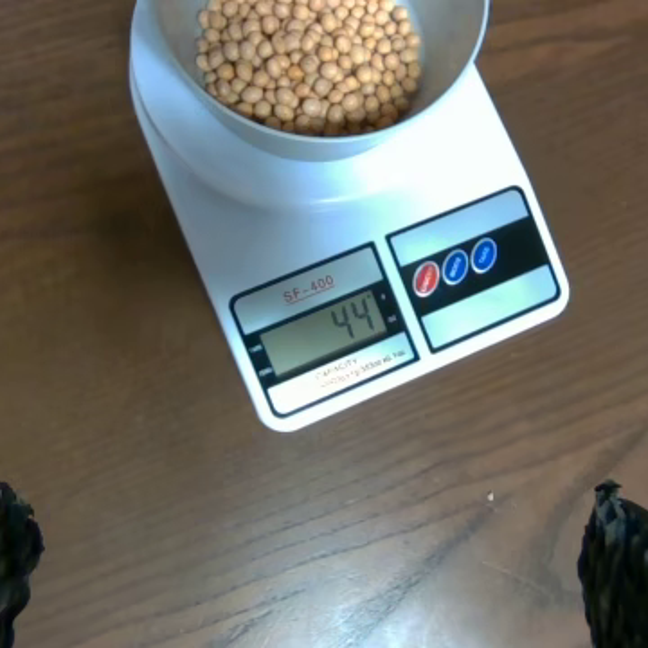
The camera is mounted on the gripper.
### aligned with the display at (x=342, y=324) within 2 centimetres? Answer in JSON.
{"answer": false}

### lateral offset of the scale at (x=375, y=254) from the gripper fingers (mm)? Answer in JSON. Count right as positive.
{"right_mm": 27}

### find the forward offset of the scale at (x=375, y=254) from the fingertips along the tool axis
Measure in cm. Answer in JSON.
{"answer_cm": 17.1}

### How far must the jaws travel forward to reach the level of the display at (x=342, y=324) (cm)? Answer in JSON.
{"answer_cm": 15.5}

